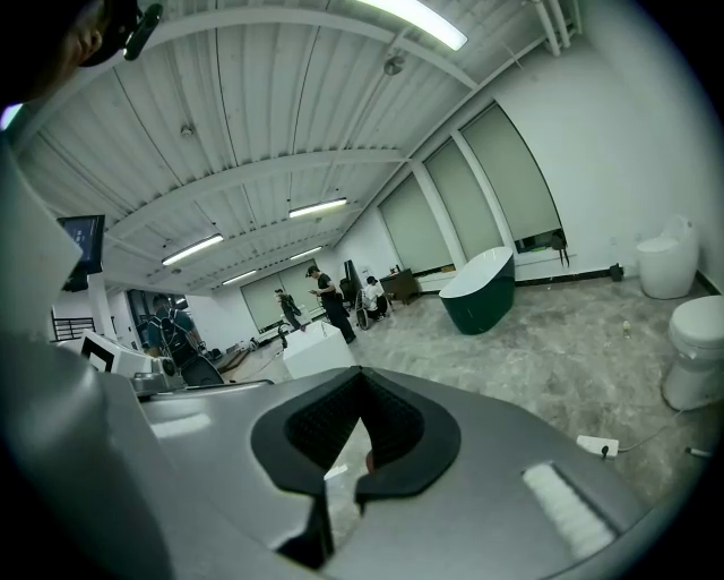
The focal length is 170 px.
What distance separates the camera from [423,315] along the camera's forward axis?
282.1 cm

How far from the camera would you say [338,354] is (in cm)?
191.6

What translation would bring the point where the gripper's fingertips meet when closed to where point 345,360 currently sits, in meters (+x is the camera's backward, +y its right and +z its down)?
(-1.834, -0.204, 0.865)

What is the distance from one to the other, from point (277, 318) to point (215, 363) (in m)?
2.724

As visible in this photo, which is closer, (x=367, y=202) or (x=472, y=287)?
(x=472, y=287)

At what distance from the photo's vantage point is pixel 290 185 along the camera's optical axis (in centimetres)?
244.8

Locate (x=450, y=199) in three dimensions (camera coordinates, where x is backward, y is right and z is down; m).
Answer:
(-2.620, 1.531, -1.474)

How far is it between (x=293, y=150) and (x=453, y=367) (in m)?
3.016

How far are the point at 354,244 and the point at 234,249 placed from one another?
3.456 metres

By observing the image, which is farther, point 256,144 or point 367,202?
point 367,202

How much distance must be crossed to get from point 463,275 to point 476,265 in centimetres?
27.4

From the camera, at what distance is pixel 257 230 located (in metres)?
3.240

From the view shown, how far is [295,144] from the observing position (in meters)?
1.687

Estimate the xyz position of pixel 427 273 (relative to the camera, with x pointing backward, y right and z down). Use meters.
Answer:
(-3.835, 1.488, -0.250)

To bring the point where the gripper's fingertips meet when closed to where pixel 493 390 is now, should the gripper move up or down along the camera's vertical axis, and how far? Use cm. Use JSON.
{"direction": "down", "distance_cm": 68.4}

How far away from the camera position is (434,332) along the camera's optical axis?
6.879ft

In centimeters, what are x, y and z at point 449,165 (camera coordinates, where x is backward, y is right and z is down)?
(-234.2, 144.5, -197.8)

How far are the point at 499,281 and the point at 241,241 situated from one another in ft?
14.429

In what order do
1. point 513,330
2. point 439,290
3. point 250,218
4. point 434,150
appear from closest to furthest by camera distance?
point 513,330
point 434,150
point 250,218
point 439,290

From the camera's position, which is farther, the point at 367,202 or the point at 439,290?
the point at 367,202

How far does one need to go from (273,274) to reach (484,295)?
17.357 ft

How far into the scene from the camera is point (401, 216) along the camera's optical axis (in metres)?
3.797

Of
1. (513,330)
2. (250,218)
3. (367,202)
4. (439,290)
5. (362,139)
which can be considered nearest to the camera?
(513,330)

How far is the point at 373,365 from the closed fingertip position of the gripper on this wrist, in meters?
2.080

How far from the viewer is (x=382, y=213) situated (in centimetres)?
427.4

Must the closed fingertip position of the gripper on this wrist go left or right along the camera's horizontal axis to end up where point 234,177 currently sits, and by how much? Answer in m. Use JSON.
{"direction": "left", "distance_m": 1.498}

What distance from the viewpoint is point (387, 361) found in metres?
1.912
